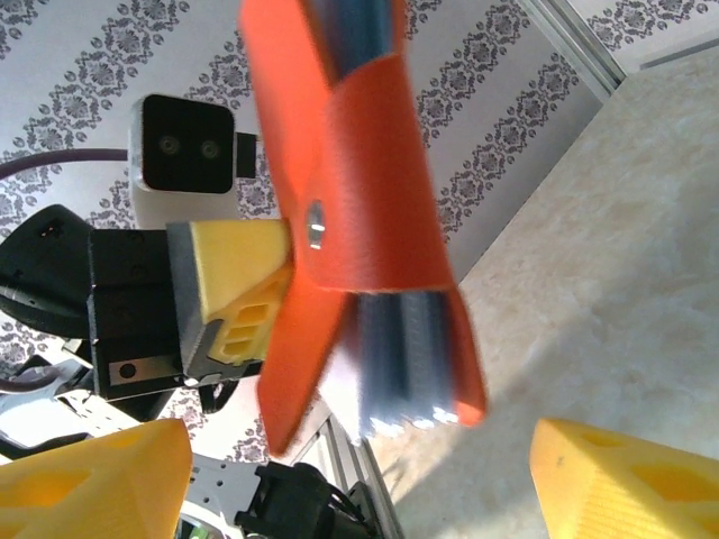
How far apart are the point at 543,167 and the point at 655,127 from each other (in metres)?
0.229

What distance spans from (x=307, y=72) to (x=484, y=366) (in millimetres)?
490

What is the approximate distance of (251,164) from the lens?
8.66 inches

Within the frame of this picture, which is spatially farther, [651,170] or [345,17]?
[651,170]

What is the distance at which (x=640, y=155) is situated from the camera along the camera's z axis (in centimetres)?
55.2

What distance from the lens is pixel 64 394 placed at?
12.11 inches

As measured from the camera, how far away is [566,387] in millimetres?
415

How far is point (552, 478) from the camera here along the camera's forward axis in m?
0.085

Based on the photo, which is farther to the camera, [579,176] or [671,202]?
[579,176]

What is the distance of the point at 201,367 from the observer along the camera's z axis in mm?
157

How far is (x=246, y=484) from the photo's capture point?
0.431m

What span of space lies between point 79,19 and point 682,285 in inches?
31.47

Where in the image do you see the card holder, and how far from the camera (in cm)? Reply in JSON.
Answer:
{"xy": [360, 191], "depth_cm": 8.9}

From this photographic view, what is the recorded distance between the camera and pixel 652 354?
0.367 metres

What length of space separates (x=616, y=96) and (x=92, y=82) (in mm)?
795

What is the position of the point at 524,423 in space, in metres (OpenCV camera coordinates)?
(0.160, 0.146, 0.428)

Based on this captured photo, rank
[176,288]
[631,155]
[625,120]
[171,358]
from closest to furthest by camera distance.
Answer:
1. [176,288]
2. [171,358]
3. [631,155]
4. [625,120]

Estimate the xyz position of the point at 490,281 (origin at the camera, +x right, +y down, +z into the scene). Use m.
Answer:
(0.192, 0.010, 0.649)
